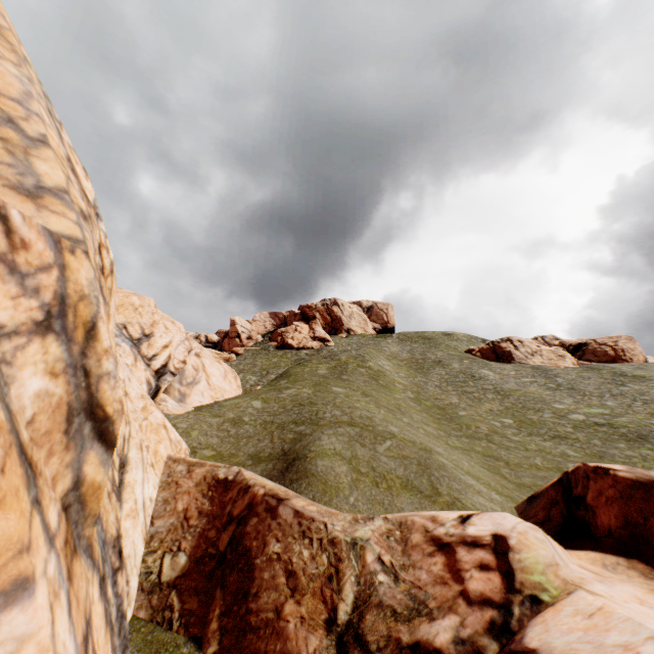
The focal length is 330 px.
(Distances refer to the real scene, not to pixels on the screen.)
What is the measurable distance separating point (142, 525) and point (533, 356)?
202ft

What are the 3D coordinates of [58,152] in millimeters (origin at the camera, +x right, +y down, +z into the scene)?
(-4691, -3047, 5719)

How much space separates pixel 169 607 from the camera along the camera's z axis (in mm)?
8016

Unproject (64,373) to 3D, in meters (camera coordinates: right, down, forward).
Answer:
(-3.60, 0.64, 4.49)

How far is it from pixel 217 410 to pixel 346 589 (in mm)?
16232

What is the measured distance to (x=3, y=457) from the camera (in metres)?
3.01

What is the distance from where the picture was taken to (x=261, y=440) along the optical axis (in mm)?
16688

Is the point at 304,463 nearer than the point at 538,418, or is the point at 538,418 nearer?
the point at 304,463

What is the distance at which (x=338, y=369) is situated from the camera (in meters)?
34.8

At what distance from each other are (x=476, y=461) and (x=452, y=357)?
42886mm

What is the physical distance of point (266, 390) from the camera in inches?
1038

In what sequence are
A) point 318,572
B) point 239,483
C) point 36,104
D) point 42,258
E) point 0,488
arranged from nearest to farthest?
point 0,488
point 42,258
point 36,104
point 318,572
point 239,483

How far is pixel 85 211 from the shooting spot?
589 centimetres

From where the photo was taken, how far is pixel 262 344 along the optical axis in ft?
243

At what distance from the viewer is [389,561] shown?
25.1 ft

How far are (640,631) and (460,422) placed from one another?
78.1 ft

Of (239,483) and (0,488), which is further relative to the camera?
(239,483)

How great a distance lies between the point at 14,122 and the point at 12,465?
16.8 ft

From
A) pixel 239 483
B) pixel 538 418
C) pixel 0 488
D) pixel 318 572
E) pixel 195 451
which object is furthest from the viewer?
pixel 538 418

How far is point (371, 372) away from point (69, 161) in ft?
104

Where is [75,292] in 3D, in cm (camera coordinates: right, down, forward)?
(-367, -50, 477)

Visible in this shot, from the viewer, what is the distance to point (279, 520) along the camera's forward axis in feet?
28.4

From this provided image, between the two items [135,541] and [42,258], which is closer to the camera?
[42,258]
